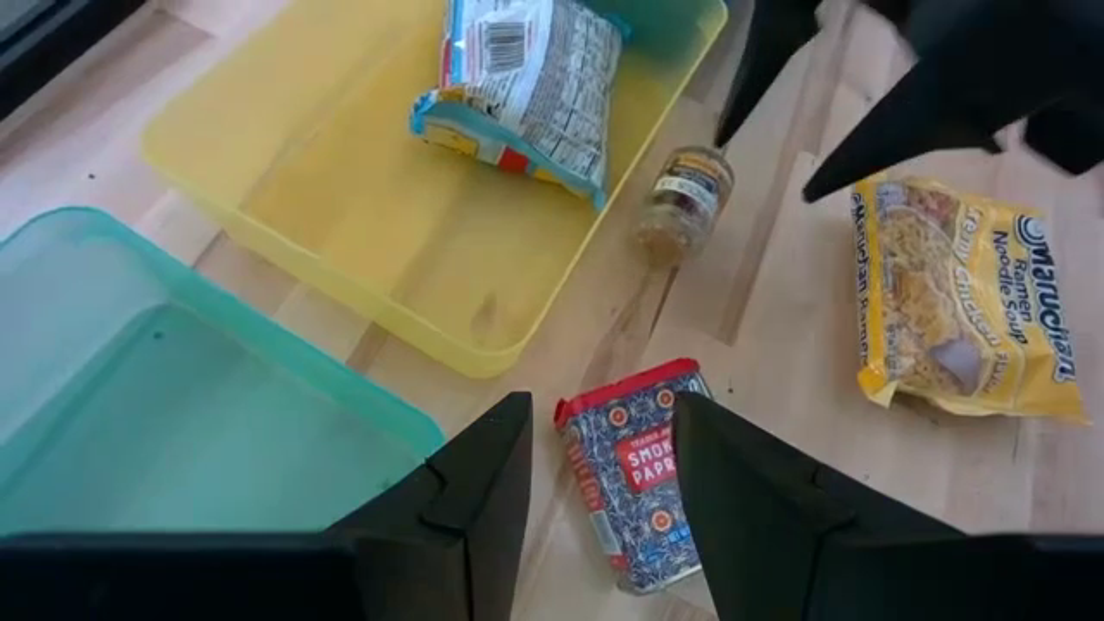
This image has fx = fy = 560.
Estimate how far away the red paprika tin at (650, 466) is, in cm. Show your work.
Physical size ≈ 8.0 cm
Opposite edges: (620, 380), (690, 575)
Apparent size = √((690 - 620)² + (575 - 380)²) = 207 px
Distance = focal length · physical size / apparent size = 560 · 8.0 / 207 = 21.6 cm
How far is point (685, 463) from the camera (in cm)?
9.8
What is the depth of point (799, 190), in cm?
35.3
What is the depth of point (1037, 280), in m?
0.304
